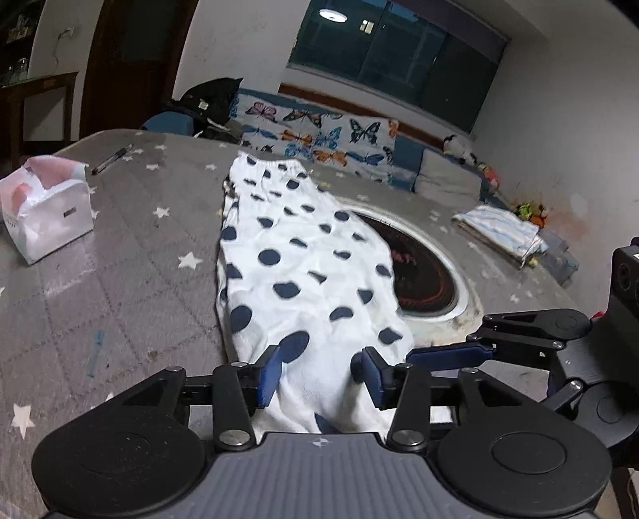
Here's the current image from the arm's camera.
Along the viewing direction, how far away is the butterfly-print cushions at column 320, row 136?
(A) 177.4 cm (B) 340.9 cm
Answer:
(A) 177.4 cm
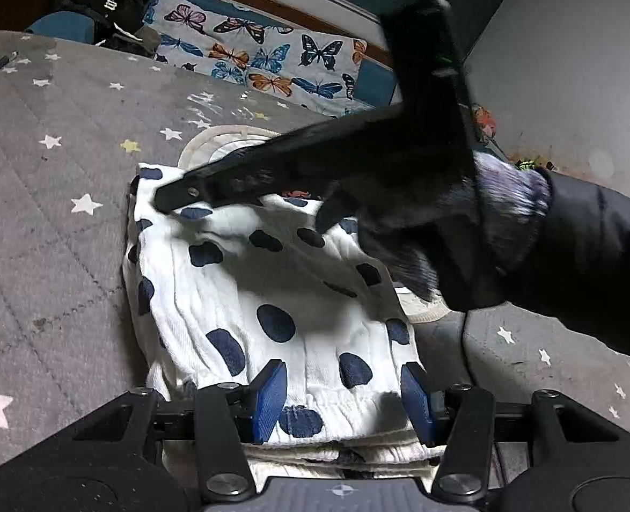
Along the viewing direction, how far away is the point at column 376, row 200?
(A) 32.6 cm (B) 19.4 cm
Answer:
(B) 19.4 cm
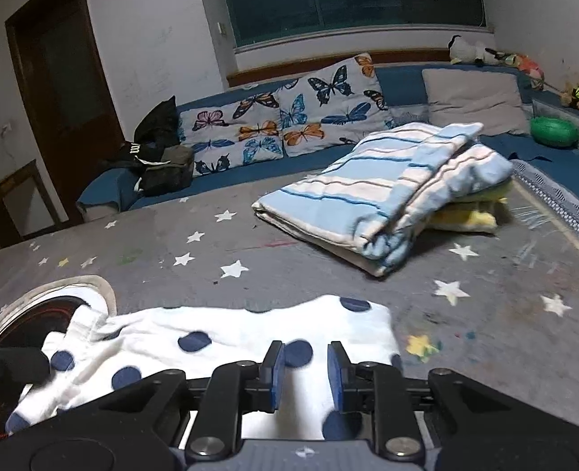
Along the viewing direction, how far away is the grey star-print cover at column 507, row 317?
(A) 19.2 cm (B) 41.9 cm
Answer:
(A) 19.2 cm
